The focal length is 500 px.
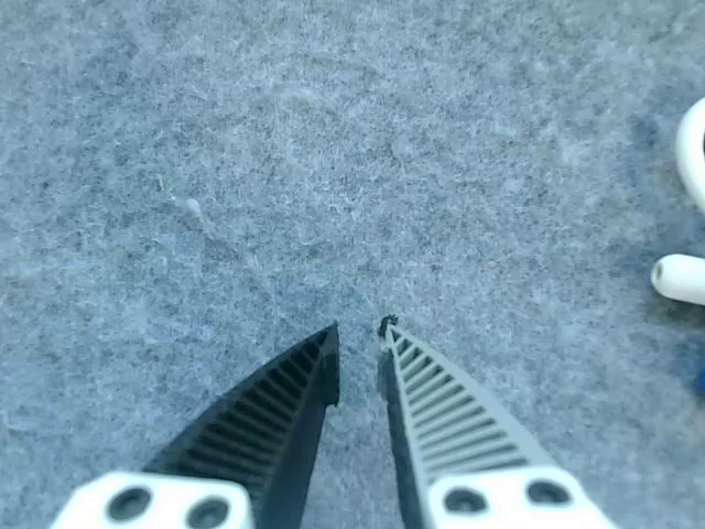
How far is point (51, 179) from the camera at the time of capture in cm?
15.4

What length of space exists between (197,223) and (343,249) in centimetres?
4.4

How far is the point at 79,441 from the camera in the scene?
0.141 m

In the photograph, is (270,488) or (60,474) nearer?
(270,488)

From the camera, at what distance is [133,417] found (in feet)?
0.462

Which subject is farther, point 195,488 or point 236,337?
point 236,337

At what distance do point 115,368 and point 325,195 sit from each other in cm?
7.9

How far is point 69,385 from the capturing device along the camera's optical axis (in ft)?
0.472

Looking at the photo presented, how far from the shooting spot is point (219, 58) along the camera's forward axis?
15.4 centimetres

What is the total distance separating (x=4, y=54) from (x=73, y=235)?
0.223 feet

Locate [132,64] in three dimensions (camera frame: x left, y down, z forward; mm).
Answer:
(69, -65, 157)

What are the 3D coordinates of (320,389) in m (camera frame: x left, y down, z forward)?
(0.008, 0.028, 0.115)

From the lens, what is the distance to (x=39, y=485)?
0.141 meters

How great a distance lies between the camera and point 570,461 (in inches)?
5.08

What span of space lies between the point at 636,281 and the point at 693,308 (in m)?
0.016

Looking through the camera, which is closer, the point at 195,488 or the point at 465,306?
the point at 195,488

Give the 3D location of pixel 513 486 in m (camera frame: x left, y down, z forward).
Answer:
(-0.024, 0.032, 0.074)

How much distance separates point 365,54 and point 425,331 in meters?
0.085

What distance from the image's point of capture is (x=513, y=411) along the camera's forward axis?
13.2 centimetres

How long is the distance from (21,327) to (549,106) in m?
0.167

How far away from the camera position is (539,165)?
14.0cm
